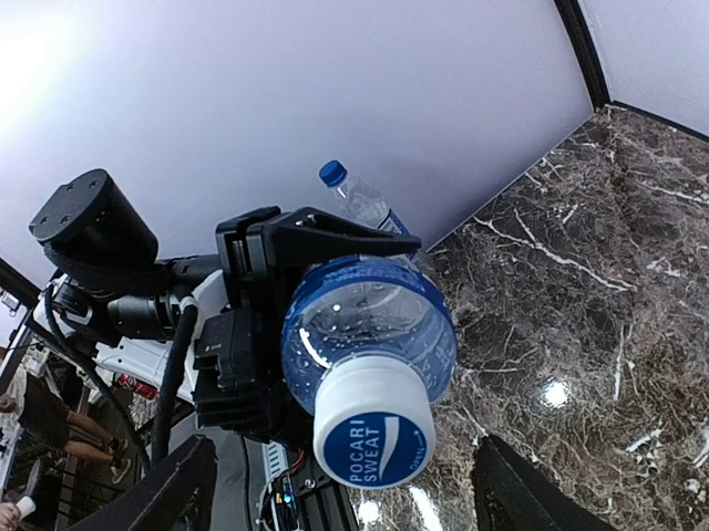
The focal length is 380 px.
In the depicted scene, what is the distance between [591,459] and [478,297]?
26.2cm

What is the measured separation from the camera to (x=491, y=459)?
0.083 m

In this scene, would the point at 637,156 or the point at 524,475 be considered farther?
the point at 637,156

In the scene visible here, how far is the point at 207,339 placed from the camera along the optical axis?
135 mm

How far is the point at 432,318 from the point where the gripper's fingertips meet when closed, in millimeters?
59

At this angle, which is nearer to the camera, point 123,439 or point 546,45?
point 546,45

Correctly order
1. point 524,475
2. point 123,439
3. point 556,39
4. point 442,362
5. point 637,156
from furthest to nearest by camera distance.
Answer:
point 123,439 > point 556,39 > point 637,156 > point 442,362 > point 524,475

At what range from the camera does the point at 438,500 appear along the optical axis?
13.73 inches

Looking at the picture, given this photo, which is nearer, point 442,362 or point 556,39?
point 442,362

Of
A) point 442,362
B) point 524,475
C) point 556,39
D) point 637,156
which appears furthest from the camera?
point 556,39

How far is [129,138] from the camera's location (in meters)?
0.440

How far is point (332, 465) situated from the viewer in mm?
85

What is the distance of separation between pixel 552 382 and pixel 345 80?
45.7 centimetres

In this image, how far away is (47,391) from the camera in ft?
6.962

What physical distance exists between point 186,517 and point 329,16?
52.5 cm

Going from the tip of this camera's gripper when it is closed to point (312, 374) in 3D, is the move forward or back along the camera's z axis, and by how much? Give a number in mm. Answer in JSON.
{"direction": "forward", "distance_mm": 29}

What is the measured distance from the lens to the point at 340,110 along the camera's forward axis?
498 mm

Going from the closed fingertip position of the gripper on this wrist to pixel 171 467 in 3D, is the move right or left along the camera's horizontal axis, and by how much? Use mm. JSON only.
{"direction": "left", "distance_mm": 40}

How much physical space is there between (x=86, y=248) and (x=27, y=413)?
270.9 cm

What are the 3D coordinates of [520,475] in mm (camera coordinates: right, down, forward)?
(39, 46, 69)

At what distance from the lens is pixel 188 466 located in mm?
76

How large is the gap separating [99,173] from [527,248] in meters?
0.495

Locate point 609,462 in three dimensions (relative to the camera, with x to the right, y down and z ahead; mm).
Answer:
(251, 185, 264)

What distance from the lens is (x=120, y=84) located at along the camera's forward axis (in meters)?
0.398

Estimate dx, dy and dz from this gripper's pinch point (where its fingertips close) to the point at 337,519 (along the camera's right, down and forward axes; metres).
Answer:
(-0.009, 0.262, 0.305)

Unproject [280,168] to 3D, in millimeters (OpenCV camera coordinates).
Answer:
(-90, -139, 522)

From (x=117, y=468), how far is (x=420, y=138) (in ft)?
10.008
